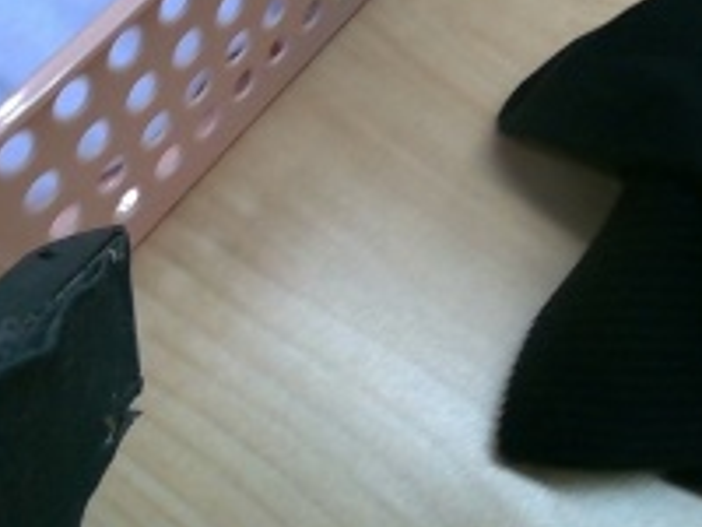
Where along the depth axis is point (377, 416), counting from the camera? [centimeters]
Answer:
About 19.3 centimetres
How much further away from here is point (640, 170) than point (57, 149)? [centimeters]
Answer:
About 2.4 centimetres
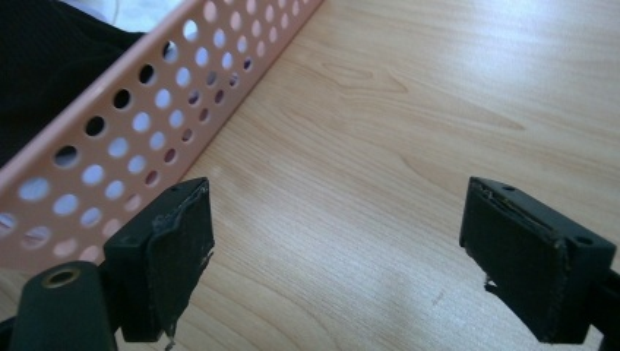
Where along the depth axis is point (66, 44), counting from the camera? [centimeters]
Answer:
About 19.4 centimetres
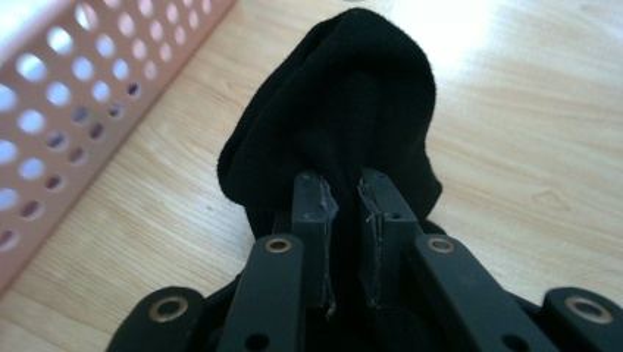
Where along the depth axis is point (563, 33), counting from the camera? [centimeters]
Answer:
About 23.8 centimetres
